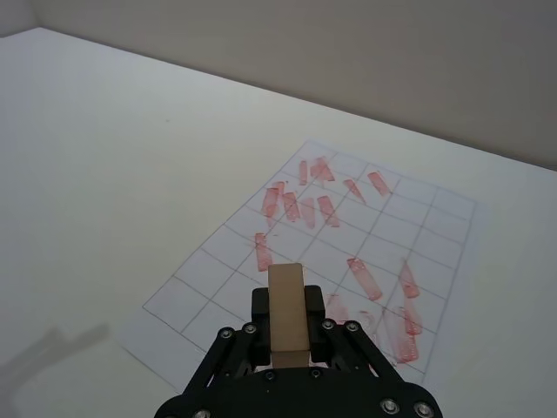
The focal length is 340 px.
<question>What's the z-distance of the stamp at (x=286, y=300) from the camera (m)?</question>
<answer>0.160 m</answer>
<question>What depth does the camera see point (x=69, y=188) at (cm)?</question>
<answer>35.0 cm</answer>
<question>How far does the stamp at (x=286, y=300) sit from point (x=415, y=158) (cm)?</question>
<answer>29.0 cm</answer>
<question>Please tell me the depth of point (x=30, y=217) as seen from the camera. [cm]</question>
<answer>32.4 cm</answer>
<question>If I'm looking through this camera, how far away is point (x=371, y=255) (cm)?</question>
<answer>29.5 cm</answer>
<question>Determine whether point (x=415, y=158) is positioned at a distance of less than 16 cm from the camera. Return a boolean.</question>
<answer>false</answer>
